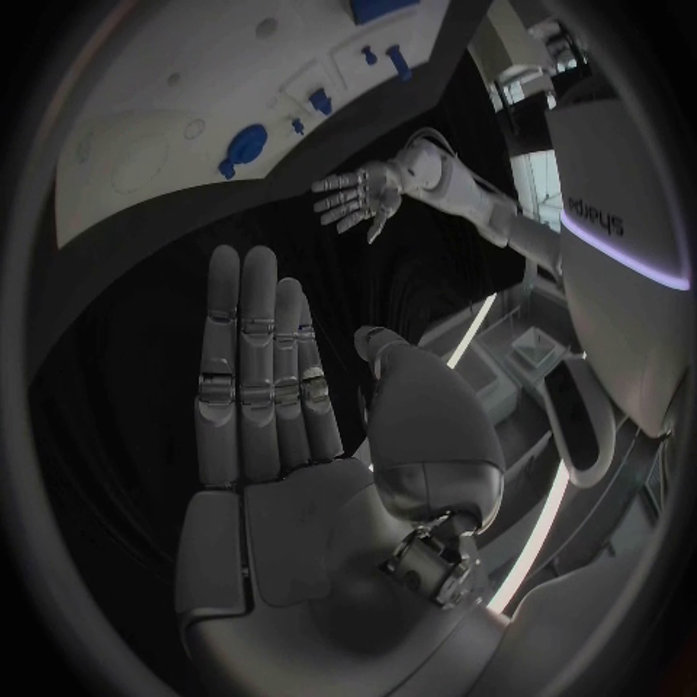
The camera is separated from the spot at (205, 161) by one hundred sixty-seven millimetres.
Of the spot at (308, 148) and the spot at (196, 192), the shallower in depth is the spot at (196, 192).
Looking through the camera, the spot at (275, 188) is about four hundred thirty-four millimetres away.
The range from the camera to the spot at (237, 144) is one hundred eighty millimetres.
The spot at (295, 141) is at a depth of two hundred eighty-six millimetres.
